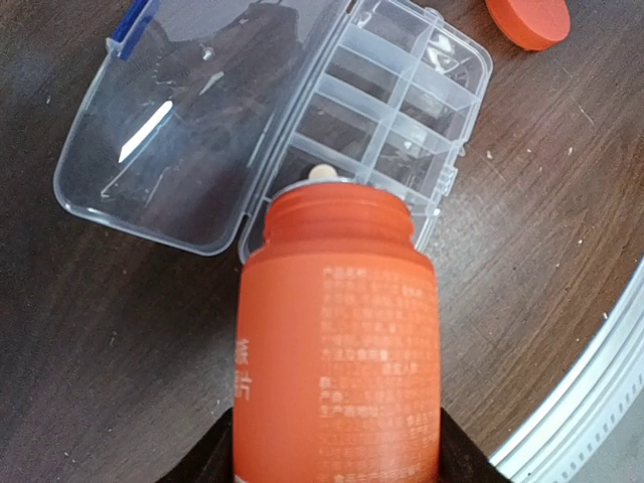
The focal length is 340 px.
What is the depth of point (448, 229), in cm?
14.9
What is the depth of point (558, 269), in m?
0.167
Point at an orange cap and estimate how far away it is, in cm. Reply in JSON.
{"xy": [535, 24], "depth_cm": 12.7}
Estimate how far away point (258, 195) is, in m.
0.128
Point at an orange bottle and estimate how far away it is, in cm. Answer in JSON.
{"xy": [338, 364], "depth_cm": 6.2}
